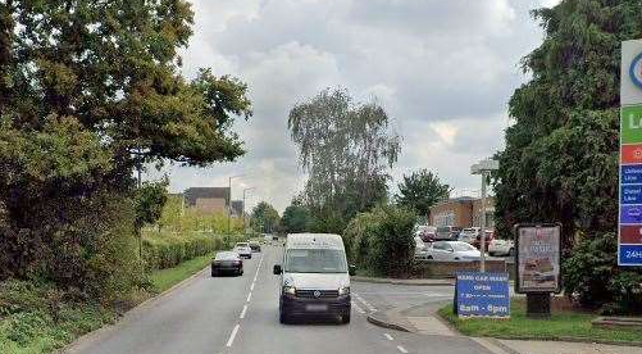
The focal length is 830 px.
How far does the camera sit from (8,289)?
19.5 metres

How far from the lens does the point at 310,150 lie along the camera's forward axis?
205ft

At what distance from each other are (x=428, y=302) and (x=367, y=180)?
33595mm

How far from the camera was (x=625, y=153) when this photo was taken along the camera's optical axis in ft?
61.9

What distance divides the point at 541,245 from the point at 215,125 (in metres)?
10.4

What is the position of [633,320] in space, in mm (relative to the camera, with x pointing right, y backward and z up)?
(7021, -18547, -3209)

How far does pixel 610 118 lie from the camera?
24564 mm

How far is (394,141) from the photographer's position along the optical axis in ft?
207

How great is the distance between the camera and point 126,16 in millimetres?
23076

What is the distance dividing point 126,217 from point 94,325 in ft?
16.3

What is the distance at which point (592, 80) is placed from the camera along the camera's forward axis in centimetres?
2615

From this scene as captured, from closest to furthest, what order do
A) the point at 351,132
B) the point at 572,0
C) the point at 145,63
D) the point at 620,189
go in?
the point at 620,189 → the point at 145,63 → the point at 572,0 → the point at 351,132

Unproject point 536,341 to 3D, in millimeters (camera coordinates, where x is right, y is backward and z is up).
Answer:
(4651, -17843, -3557)

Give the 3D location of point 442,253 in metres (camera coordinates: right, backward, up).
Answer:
(6.87, -46.58, -4.30)

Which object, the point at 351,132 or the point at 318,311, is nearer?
the point at 318,311

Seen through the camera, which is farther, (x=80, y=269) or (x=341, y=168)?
(x=341, y=168)

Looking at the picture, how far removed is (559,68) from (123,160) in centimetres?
1458

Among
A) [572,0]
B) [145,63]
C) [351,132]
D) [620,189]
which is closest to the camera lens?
[620,189]

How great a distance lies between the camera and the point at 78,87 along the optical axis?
22.9 m

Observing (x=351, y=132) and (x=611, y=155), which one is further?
(x=351, y=132)

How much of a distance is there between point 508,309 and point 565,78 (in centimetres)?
931

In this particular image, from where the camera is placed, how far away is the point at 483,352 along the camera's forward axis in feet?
54.7

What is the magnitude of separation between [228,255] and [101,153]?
27.5 meters
